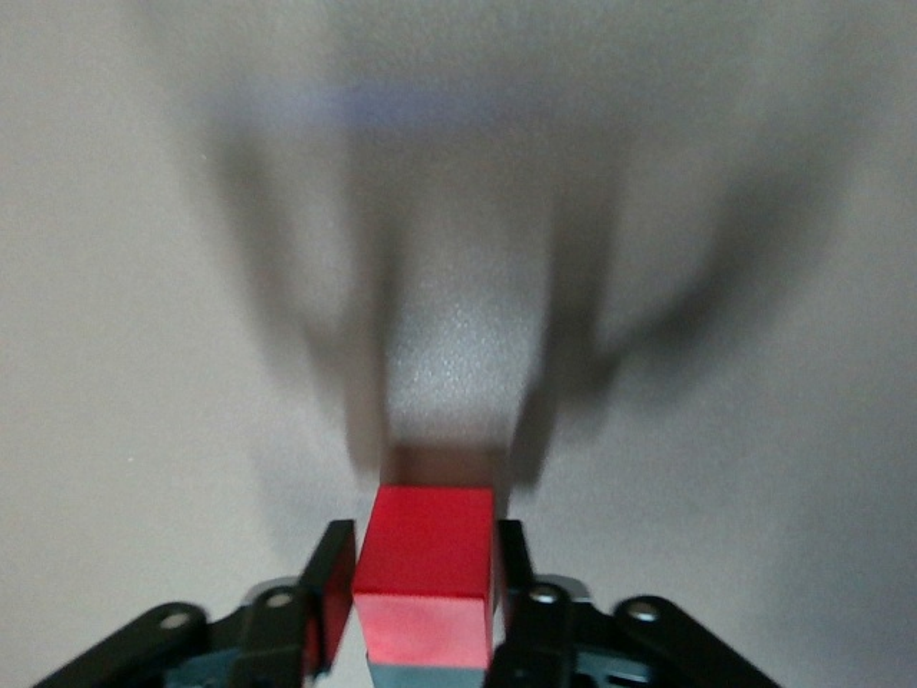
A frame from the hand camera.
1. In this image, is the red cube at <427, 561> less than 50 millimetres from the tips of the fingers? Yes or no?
Yes
